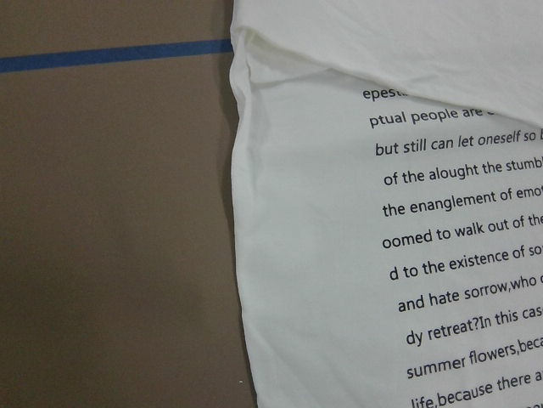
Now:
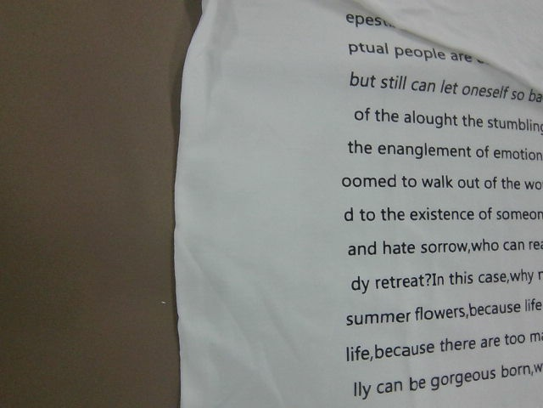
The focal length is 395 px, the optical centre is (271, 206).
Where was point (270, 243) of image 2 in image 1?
[327, 312]
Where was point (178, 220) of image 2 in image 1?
[244, 304]
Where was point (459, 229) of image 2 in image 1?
[497, 271]
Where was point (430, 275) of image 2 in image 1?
[477, 319]
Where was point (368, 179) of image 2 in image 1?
[406, 238]
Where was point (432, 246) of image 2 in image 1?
[474, 290]
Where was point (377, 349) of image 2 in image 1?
[440, 397]
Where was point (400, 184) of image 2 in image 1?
[436, 237]
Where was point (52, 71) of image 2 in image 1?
[118, 189]
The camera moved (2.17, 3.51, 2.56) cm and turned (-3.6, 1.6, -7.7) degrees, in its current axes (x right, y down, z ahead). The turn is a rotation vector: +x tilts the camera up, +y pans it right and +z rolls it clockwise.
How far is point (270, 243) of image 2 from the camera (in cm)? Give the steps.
In image 1: (327, 312)
Lens distortion: small
Without the rotation = (327, 312) rotated by (3.6, -1.6, 7.7) degrees = (302, 291)
Parallax in y = 291 - 243 = 48 px
Pixels from centre = 291 - 206 = 85 px
Depth = (focal length · move down - pixels from centre · move ahead) / parallax = (395 · 3.51 - 85 · 2.56) / 48 = (1386.45 - 217.6) / 48 = 1168.85 / 48 = 24.4 cm
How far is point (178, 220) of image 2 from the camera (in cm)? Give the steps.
In image 1: (244, 304)
Lens distortion: small
Without the rotation = (244, 304) rotated by (3.6, -1.6, 7.7) degrees = (222, 273)
Parallax in y = 273 - 220 = 53 px
Pixels from centre = 273 - 206 = 67 px
Depth = (focal length · move down - pixels from centre · move ahead) / parallax = (395 · 3.51 - 67 · 2.56) / 53 = (1386.45 - 171.52) / 53 = 1214.93 / 53 = 22.9 cm
